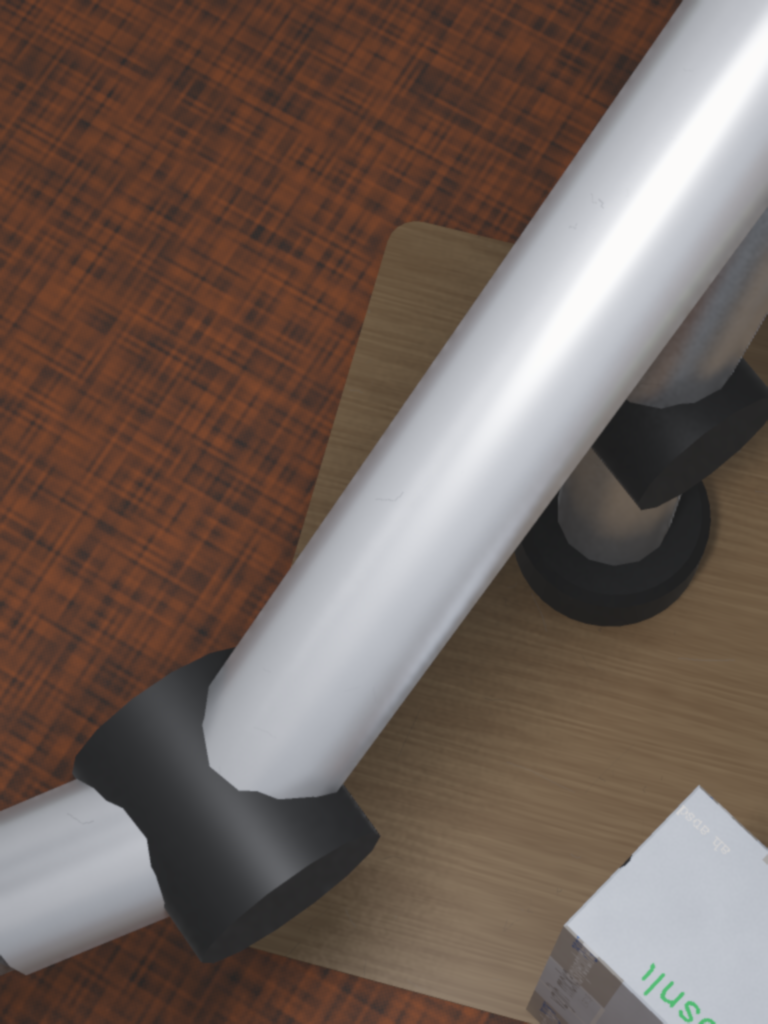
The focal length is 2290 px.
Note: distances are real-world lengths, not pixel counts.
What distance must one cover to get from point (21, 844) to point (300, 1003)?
0.289 m

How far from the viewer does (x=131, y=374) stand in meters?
0.973

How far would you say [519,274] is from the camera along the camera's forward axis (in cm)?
55.7

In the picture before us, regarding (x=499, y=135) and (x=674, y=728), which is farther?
(x=499, y=135)

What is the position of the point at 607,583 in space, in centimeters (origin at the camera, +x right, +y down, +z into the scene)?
(8.8, 2.8, 90.3)

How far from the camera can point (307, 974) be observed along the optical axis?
2.920 feet

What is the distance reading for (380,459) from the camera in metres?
0.582

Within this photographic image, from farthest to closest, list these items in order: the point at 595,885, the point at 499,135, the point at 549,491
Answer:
the point at 499,135
the point at 595,885
the point at 549,491

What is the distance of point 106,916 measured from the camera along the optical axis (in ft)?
2.044

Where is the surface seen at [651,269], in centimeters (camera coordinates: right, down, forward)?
(6.4, -5.8, 54.3)

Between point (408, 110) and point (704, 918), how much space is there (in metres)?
0.451

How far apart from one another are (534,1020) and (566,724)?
0.118 metres

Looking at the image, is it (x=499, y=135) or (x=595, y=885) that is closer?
(x=595, y=885)

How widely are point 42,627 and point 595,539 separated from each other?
0.757ft

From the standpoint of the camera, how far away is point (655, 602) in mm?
909

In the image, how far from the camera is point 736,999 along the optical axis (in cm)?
68.1

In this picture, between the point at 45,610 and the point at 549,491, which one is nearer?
the point at 549,491

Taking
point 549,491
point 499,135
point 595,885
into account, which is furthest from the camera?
point 499,135

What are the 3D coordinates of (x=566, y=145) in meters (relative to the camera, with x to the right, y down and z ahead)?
(0.080, -0.162, 1.008)

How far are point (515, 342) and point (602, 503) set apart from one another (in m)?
0.295

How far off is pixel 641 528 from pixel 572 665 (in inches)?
3.40

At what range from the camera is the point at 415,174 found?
1004mm

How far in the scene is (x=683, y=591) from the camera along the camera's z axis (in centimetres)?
93.2
